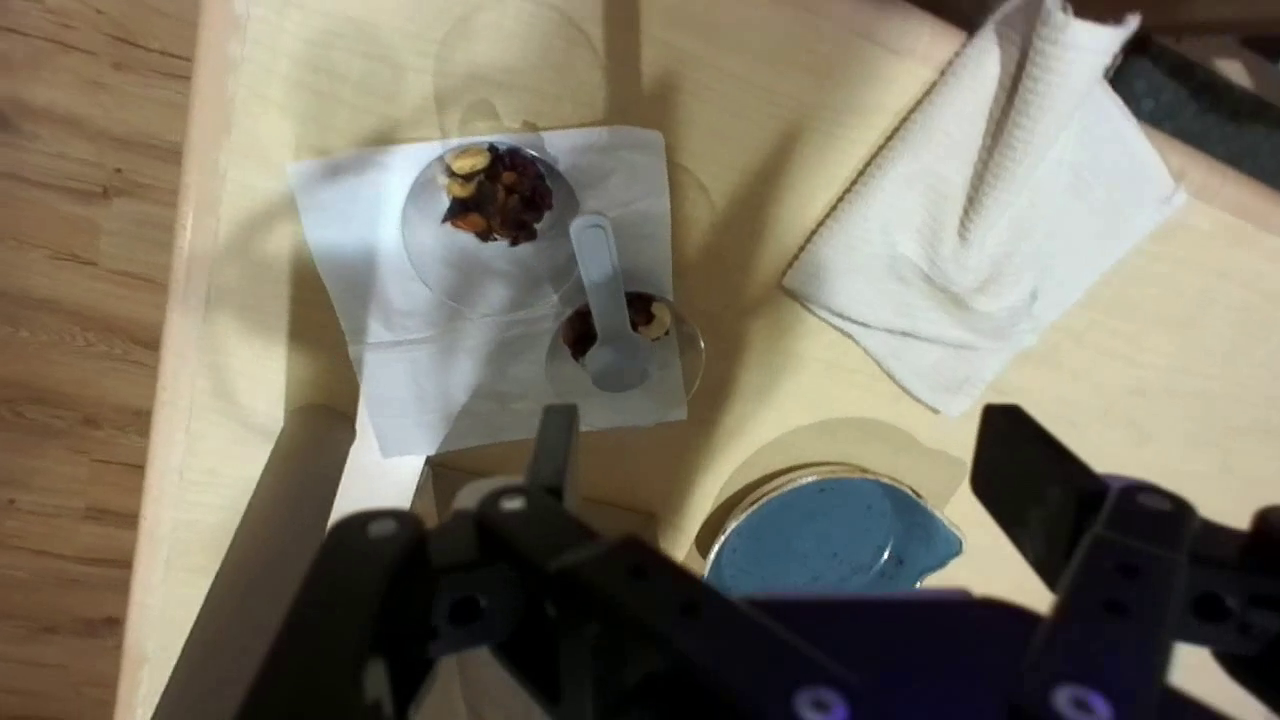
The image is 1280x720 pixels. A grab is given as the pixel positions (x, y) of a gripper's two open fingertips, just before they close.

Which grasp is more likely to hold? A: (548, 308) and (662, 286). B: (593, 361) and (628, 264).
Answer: A

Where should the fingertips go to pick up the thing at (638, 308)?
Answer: [[547, 312], [663, 283]]

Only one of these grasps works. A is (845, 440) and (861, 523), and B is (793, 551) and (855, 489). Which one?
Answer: A

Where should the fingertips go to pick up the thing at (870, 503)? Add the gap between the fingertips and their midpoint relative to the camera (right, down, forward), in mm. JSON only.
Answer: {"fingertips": [[839, 507], [888, 447]], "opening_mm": 62, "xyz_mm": [165, 88, 554]}

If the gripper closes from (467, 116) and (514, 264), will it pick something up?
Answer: Yes

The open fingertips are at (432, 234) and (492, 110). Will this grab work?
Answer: Yes

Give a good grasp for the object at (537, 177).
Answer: [[466, 127], [517, 254]]

